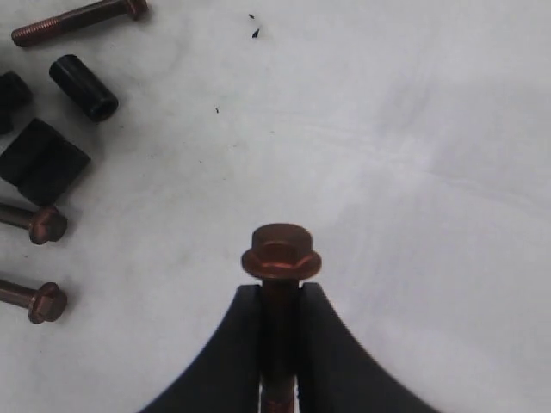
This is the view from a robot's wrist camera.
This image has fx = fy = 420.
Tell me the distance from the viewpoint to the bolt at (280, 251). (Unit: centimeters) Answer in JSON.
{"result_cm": 9.2}
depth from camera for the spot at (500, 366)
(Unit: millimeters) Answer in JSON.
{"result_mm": 220}
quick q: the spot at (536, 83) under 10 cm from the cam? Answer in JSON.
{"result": false}
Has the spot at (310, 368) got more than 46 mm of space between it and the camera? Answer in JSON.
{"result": true}
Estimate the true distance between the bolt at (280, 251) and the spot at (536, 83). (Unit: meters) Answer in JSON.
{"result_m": 0.218}
